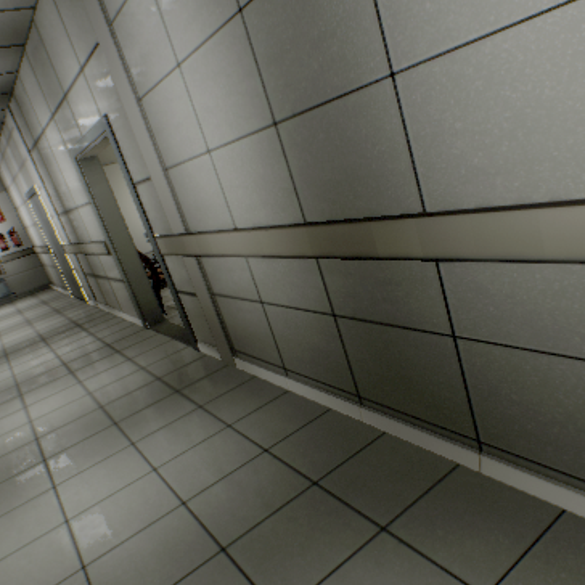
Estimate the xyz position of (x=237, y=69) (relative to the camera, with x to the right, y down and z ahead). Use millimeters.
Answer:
(-255, -1061, 2523)

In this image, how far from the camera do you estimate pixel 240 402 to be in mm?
3578

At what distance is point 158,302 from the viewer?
253 inches

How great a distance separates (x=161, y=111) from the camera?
348 cm

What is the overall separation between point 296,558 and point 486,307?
123 centimetres

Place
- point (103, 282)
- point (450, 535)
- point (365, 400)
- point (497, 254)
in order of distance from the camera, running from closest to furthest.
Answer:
point (497, 254), point (450, 535), point (365, 400), point (103, 282)

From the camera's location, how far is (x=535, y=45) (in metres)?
1.29

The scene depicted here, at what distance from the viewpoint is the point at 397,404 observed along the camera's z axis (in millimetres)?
2490

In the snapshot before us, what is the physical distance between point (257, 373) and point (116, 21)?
256 cm

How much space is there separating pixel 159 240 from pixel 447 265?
3153 millimetres

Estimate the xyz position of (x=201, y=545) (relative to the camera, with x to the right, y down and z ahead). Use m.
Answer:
(-0.39, 1.12, 2.28)

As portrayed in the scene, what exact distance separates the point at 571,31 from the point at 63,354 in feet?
21.4

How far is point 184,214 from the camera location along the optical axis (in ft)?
12.8

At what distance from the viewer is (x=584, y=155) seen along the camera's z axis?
1288mm

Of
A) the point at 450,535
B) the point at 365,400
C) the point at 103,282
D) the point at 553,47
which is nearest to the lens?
the point at 553,47

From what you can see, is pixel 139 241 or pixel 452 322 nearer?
pixel 452 322

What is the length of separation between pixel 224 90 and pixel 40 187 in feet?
23.8

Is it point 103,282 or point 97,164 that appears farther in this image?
point 103,282

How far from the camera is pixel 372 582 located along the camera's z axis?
5.84ft

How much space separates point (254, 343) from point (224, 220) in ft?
3.06

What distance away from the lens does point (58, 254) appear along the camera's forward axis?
408 inches

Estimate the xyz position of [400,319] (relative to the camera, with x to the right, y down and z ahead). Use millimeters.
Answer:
(478, 118, 2204)
